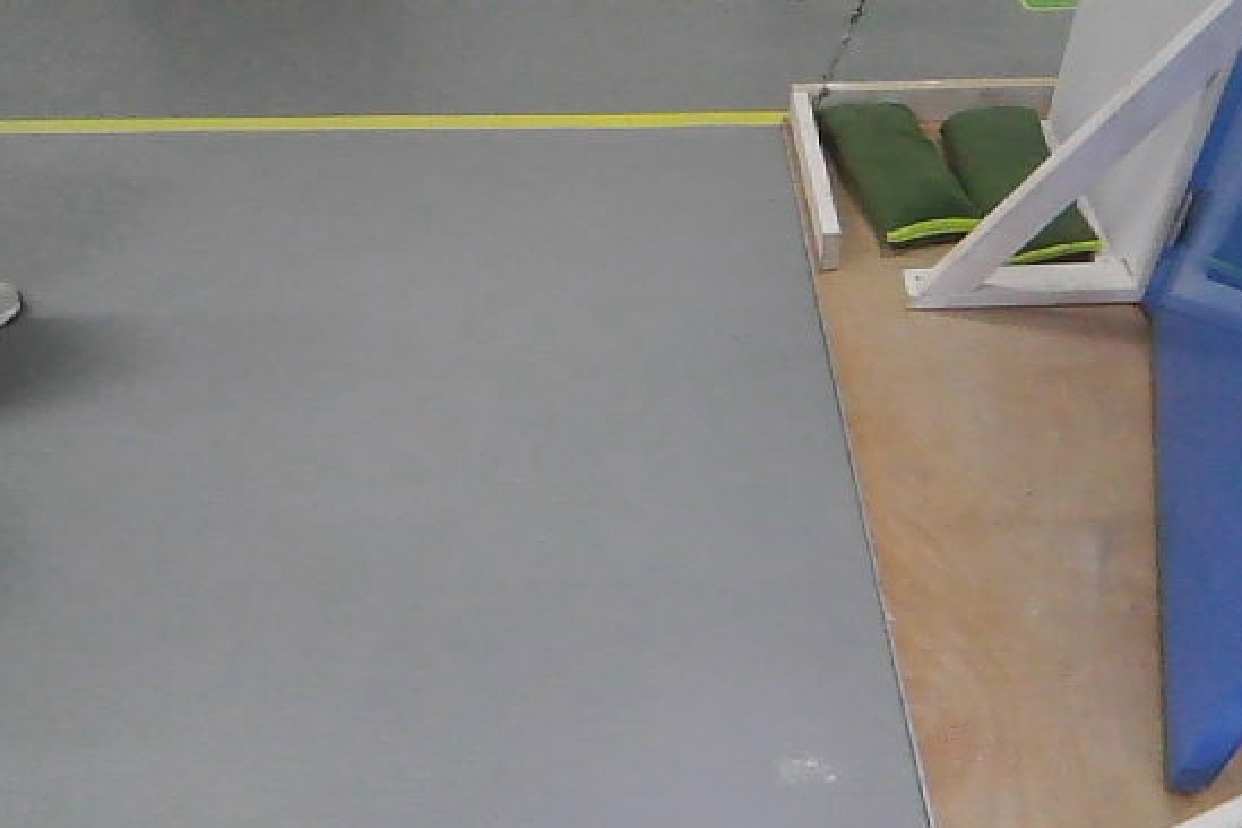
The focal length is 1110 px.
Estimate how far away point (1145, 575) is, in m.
1.605
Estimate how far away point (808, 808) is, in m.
1.396
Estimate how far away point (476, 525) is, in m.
1.702
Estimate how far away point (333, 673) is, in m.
1.541
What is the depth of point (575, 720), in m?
1.484
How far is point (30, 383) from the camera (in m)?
1.934
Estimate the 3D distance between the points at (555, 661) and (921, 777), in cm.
51.7
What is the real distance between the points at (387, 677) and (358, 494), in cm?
36.0
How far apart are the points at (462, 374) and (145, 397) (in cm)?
55.9
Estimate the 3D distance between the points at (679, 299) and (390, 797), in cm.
107.6
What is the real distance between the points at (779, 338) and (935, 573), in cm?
58.7
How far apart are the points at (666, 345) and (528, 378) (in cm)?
25.3
